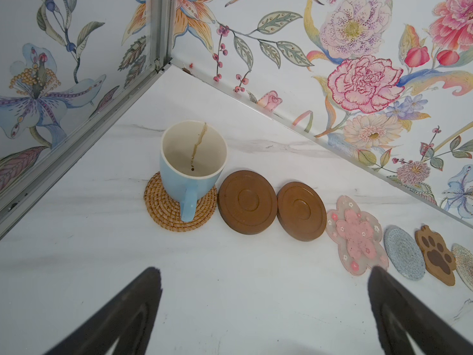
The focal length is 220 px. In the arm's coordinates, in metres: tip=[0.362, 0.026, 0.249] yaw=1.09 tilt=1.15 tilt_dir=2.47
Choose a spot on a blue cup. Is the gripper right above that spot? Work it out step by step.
Blue cup: at (194, 147)
Spot straight below the gripper: (187, 316)
Offset right in the image ~ -0.036 m (measured in the arm's xy plane; from this camera angle, the point appears right of the landing spot)
Offset up in the image ~ 0.192 m
Image right, in the arm's axes = (cos(yaw), sin(yaw)) = (cos(1.09), sin(1.09)) = (0.462, 0.887)
Image up, in the arm's axes = (-sin(yaw), cos(yaw)) = (-0.887, 0.462)
Move = offset right * image right + offset up * image up = -0.036 * (0.462, 0.887) + 0.192 * (-0.887, 0.462) = (-0.187, 0.057) m
Target = tip + move = (0.362, 0.026) + (-0.187, 0.057) = (0.175, 0.083) m
Distance to move = sqrt((-0.187)**2 + 0.057**2) = 0.195 m
Lined up (within 0.02 m)? 0.195 >= 0.02, so no
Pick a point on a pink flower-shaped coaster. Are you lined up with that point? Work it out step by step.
Pink flower-shaped coaster: at (352, 227)
Spot straight below the gripper: (187, 316)
Offset right in the image ~ 0.307 m
Offset up in the image ~ 0.145 m
Image right, in the arm's axes = (cos(yaw), sin(yaw)) = (cos(1.09), sin(1.09)) = (0.462, 0.887)
Image up, in the arm's axes = (-sin(yaw), cos(yaw)) = (-0.887, 0.462)
Move = offset right * image right + offset up * image up = 0.307 * (0.462, 0.887) + 0.145 * (-0.887, 0.462) = (0.013, 0.339) m
Target = tip + move = (0.362, 0.026) + (0.013, 0.339) = (0.375, 0.365) m
Distance to move = sqrt(0.013**2 + 0.339**2) = 0.339 m
Lined up (within 0.02 m)? 0.339 >= 0.02, so no
